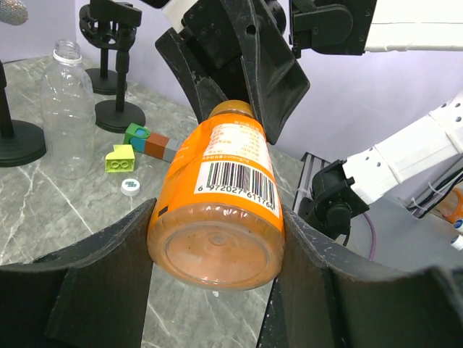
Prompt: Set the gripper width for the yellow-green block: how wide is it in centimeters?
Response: Approx. 4.7 cm

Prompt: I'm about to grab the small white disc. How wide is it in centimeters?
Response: Approx. 3.1 cm

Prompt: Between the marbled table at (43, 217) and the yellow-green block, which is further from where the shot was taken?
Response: The yellow-green block

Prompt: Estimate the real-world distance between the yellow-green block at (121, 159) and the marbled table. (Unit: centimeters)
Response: Approx. 14.7 cm

